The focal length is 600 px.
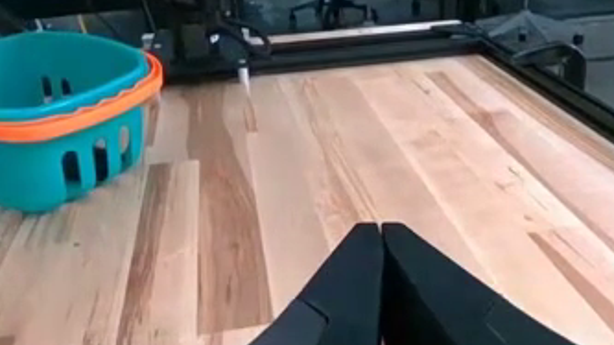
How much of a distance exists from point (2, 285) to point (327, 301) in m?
0.381

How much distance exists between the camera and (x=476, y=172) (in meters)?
0.505

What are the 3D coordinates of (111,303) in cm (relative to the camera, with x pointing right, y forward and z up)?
(-12.0, 37.4, -8.0)

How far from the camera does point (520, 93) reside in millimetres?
675

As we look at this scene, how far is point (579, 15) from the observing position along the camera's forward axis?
4.074 metres

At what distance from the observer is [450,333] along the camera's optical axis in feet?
0.219

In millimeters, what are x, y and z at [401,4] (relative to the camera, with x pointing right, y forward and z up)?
(537, 3354, 956)

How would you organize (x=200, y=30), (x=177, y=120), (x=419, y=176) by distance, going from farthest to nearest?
(x=200, y=30)
(x=177, y=120)
(x=419, y=176)

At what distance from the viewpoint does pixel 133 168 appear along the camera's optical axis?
0.540m

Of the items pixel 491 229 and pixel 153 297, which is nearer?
pixel 153 297

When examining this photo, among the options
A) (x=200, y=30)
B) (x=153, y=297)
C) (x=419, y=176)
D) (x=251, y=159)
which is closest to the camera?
(x=153, y=297)

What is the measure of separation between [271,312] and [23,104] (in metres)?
0.402

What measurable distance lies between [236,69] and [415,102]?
0.791 ft

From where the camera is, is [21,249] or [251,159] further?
[251,159]

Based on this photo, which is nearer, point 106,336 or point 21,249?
point 106,336

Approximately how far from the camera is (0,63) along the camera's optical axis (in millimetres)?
597

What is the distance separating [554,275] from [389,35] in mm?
570

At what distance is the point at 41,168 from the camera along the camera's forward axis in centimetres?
43.9

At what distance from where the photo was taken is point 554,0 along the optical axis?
4133mm

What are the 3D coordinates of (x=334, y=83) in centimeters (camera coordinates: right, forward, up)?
(3.4, 72.8, 10.9)

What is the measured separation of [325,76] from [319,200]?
30.9 centimetres

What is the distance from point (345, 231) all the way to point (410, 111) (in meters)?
0.243

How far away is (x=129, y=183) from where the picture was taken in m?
0.515
